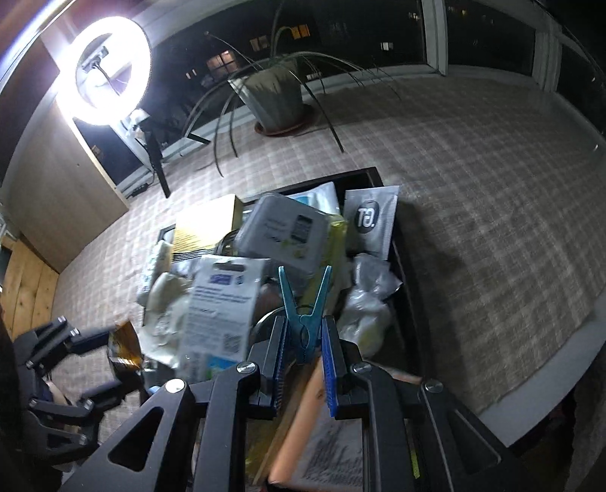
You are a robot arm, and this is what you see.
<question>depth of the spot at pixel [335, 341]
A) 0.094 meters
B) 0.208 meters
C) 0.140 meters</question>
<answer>A) 0.094 meters</answer>
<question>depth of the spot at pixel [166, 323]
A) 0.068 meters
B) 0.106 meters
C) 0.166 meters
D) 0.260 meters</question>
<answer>C) 0.166 meters</answer>
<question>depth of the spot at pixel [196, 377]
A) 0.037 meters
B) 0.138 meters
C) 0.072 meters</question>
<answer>B) 0.138 meters</answer>
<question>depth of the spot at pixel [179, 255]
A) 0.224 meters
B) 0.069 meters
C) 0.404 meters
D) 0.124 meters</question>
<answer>A) 0.224 meters</answer>
